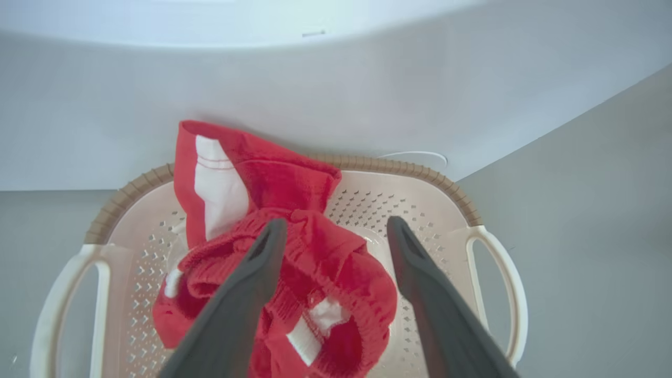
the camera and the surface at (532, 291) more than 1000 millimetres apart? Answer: No.
